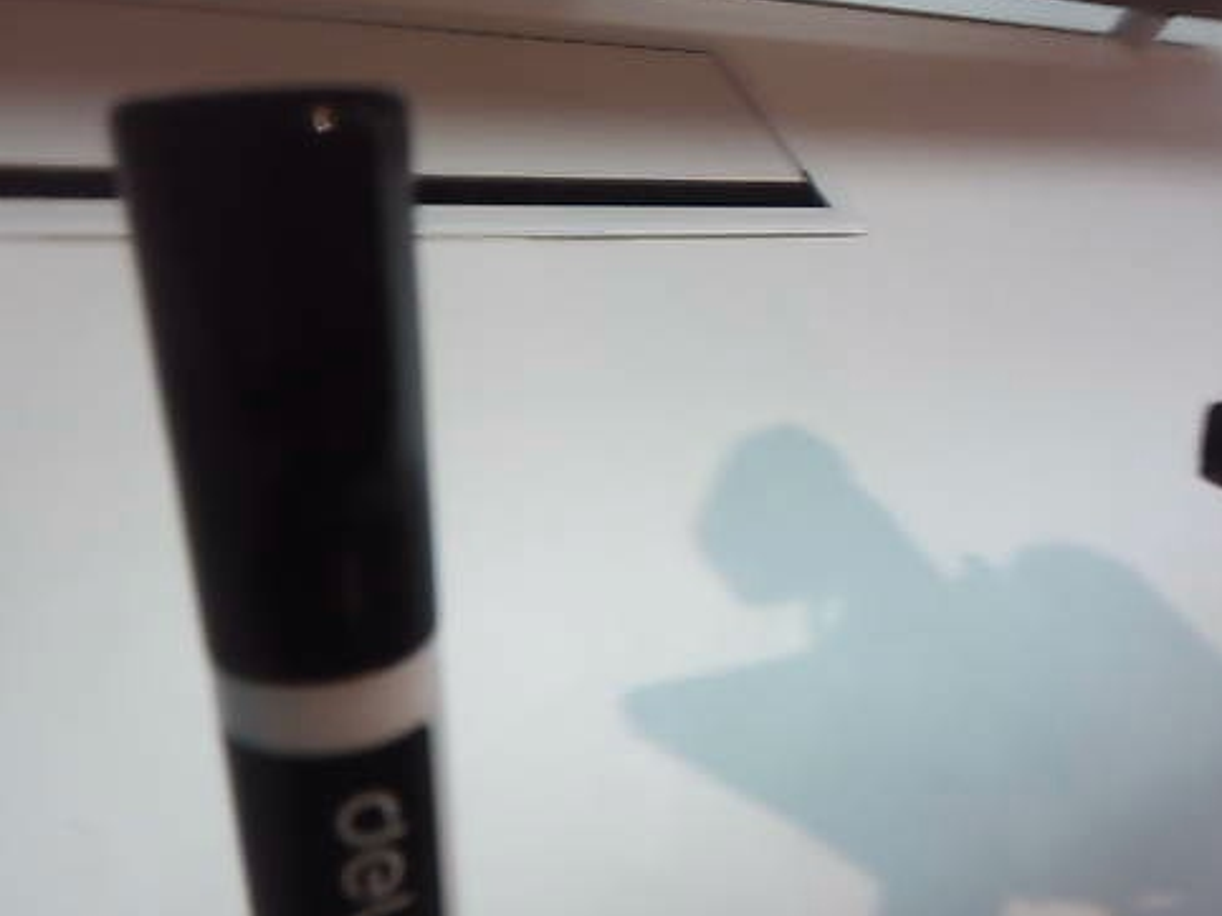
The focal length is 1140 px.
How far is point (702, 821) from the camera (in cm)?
25.1
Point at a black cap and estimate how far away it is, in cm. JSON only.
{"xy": [266, 198], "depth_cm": 5.1}
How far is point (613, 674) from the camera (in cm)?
26.7
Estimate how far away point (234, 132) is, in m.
0.05
